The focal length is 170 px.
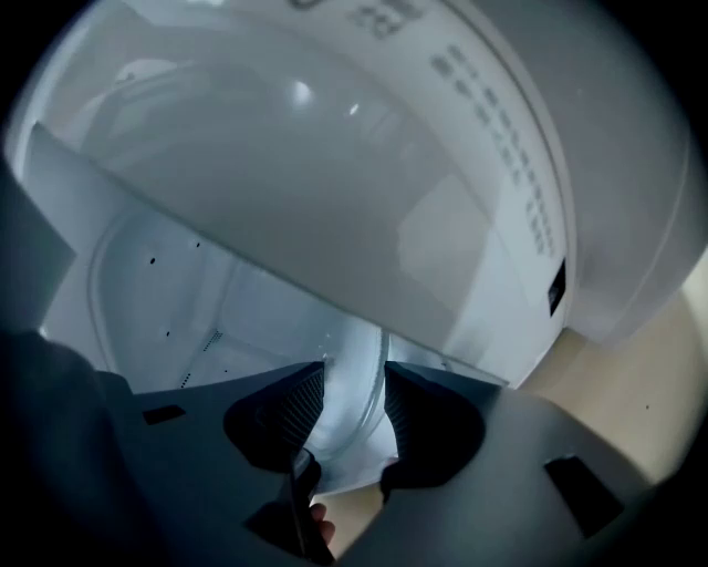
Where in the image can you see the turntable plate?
(345, 435)

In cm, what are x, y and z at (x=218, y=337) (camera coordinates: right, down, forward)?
(-26.4, 10.9, 26.7)

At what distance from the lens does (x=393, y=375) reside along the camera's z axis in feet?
0.278

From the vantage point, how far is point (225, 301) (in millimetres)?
263

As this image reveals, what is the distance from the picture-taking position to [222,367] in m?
0.238

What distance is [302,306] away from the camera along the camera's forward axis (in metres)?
0.306

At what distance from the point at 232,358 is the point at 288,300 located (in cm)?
16.0

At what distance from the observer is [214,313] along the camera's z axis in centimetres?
24.3

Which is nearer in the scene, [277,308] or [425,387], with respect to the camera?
[425,387]

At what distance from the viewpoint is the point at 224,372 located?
233mm

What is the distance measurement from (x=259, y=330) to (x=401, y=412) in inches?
12.39

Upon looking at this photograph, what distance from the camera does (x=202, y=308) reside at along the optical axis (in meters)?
0.212

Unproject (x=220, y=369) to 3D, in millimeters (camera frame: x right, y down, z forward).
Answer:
(-236, 157, 231)

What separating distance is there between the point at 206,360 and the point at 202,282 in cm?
14.1

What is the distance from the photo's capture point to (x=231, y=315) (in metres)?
0.278

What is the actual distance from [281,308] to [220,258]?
139 millimetres
